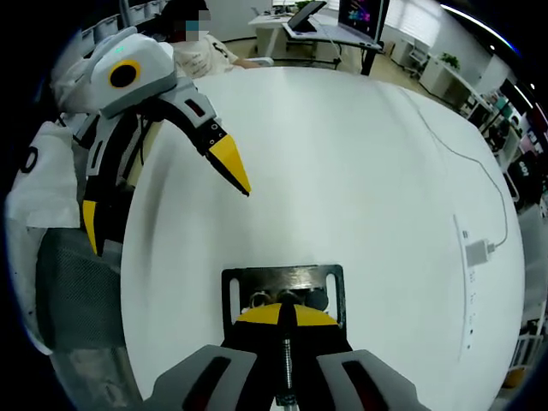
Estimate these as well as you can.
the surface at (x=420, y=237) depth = 209 mm.
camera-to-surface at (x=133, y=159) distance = 1037 mm.
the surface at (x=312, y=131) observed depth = 271 mm.
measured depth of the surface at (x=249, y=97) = 310 mm.
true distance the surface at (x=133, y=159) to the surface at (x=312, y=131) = 1491 mm.
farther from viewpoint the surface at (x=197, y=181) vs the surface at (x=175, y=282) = The surface at (x=197, y=181).
